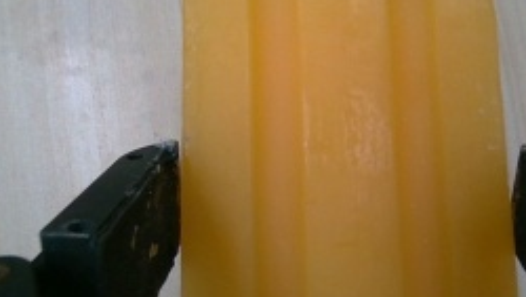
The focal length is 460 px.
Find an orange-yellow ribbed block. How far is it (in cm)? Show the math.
Position in the image: (348, 253)
Edge pixels: (181, 159), (503, 155)
Span in the image = sqrt((503 - 181)**2 + (159 - 155)**2) = 322 px
Actual span ~ 6.3 cm
Depth = focal length * actual span / span in the image = 460 * 6.3 / 322 = 9.0 cm
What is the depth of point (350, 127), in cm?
10.1
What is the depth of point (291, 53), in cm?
10.3
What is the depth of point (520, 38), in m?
0.19
